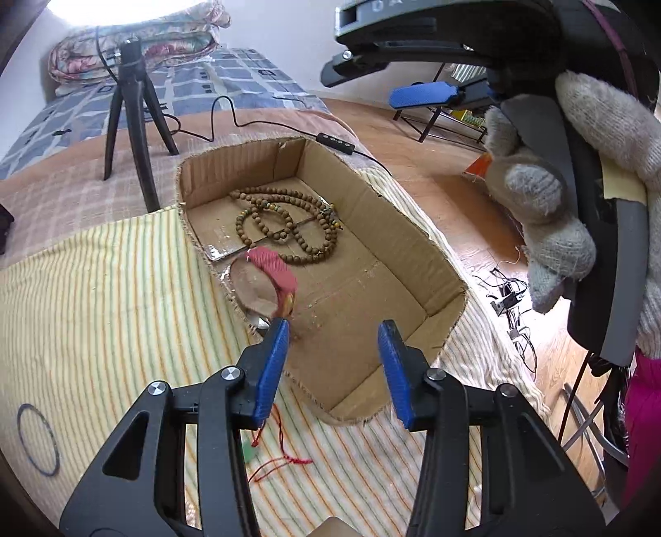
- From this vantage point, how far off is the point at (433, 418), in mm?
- It's roughly 60 millimetres from the lens.
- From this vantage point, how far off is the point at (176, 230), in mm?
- It's roughly 226 millimetres from the lens.
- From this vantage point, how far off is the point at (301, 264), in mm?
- It's roughly 245 millimetres from the lens.
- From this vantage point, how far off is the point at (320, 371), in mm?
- It's roughly 188 millimetres from the lens.
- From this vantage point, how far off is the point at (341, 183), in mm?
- It's roughly 279 millimetres from the lens.
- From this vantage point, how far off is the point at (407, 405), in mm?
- It's roughly 66 millimetres from the lens.
